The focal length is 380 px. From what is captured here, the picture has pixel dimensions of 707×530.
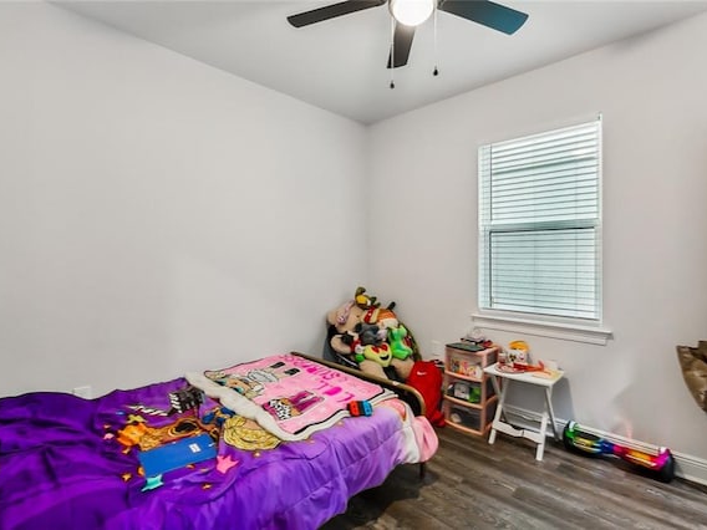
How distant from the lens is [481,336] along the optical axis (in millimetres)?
3200

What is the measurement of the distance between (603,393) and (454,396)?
3.40 ft

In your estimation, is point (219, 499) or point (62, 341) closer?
point (219, 499)

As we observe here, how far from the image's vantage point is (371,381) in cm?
269

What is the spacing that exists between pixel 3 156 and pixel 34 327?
96 cm

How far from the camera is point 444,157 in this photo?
3.47 m

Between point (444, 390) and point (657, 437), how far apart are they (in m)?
1.41

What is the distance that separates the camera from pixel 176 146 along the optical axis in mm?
2772

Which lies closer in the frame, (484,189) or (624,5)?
(624,5)

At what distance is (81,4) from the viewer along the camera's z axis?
89.6 inches

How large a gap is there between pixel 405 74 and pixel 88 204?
94.1 inches

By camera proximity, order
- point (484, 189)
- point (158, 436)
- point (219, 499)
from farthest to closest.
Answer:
point (484, 189), point (158, 436), point (219, 499)

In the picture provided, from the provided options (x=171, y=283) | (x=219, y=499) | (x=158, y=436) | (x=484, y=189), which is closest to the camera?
(x=219, y=499)

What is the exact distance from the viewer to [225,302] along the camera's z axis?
303cm

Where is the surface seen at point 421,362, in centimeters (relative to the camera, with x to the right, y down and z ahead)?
(61, 87, 342)

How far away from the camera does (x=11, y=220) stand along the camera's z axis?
217 centimetres

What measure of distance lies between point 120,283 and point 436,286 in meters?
2.50

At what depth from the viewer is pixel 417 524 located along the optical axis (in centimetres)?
198

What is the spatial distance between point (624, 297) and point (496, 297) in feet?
3.02

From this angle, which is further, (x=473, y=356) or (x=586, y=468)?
(x=473, y=356)

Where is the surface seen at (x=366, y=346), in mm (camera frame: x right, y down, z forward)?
(119, 721, 3398)

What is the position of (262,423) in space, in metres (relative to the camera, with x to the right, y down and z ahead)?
(-0.48, 0.84, 2.06)

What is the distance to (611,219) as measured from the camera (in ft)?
8.47
